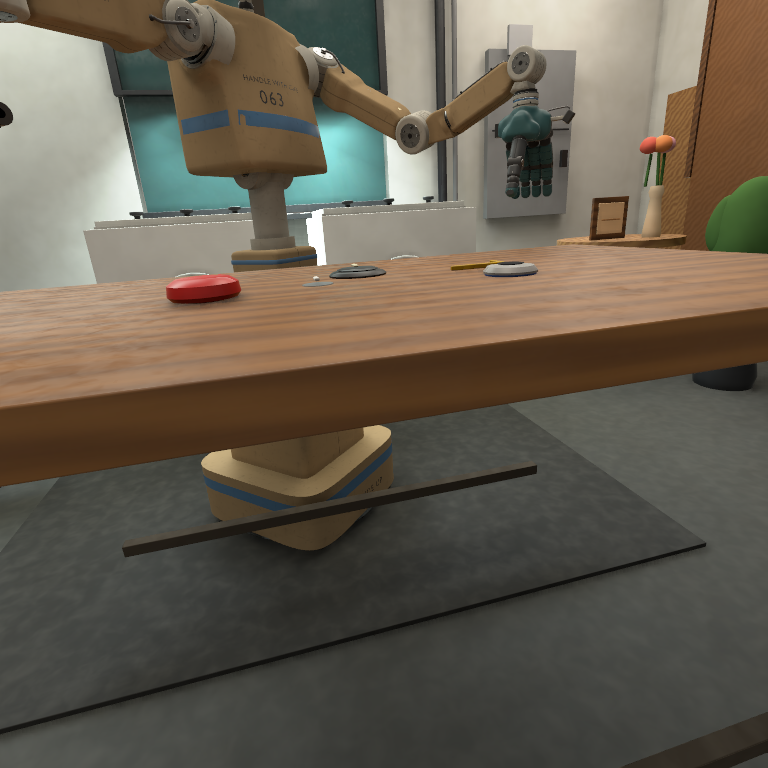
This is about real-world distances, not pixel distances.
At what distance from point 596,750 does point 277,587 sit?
78.2cm

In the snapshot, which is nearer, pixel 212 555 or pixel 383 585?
pixel 383 585

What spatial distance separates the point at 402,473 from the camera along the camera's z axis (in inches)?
68.45

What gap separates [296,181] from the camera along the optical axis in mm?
3229

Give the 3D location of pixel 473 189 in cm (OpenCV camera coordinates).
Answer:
(69.3, -150.6, 358.2)

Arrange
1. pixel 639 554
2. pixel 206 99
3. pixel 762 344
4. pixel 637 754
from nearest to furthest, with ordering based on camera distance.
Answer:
1. pixel 762 344
2. pixel 637 754
3. pixel 206 99
4. pixel 639 554

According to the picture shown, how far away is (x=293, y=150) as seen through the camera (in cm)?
120.2

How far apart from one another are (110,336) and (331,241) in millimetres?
1868

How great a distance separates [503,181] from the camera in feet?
11.619

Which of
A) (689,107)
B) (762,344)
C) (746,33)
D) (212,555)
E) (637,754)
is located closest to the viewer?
(762,344)

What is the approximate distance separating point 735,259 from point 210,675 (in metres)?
1.259

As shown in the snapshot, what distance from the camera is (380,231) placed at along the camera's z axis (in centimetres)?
223.8

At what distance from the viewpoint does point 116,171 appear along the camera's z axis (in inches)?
116.78

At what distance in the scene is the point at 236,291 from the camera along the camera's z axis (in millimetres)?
615

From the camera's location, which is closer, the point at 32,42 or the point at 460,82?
the point at 32,42

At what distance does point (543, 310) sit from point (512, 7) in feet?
12.807

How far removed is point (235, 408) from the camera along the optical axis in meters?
0.299

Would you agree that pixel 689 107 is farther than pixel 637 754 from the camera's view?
Yes

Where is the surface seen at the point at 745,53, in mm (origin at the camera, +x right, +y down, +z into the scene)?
(2279, -2083, 2916)

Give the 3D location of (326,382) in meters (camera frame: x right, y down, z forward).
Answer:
(-0.038, -0.001, 0.309)

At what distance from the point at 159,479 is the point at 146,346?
63.91 inches

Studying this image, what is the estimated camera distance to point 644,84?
3670 millimetres

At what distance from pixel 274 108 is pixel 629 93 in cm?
372.5
